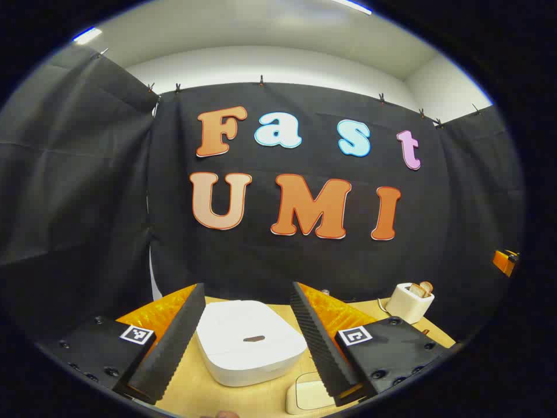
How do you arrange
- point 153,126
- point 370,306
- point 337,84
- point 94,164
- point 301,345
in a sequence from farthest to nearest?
point 337,84
point 153,126
point 370,306
point 94,164
point 301,345

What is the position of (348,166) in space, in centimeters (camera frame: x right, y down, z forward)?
(35.1, -23.3, 84.4)

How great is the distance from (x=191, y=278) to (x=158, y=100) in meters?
1.296

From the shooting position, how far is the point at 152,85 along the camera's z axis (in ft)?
2.394

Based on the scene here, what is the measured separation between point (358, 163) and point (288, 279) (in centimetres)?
73.0

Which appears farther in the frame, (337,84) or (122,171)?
(337,84)

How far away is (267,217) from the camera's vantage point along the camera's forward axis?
2.758 ft

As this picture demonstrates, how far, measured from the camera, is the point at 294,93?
852 mm

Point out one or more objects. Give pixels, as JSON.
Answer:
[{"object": "pale wooden table", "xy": [248, 398]}, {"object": "rice cooker", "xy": [251, 341]}]

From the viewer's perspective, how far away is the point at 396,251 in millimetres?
849

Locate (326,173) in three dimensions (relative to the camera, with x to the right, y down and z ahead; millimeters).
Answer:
(229, -188, 842)

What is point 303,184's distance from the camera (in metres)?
0.834

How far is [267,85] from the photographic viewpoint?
0.850 m

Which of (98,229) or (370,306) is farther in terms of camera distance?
(370,306)

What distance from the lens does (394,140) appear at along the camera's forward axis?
84.8 centimetres

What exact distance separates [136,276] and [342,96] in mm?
1632

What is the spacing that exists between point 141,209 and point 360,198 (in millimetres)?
1133

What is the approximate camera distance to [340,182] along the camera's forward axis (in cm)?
83.7
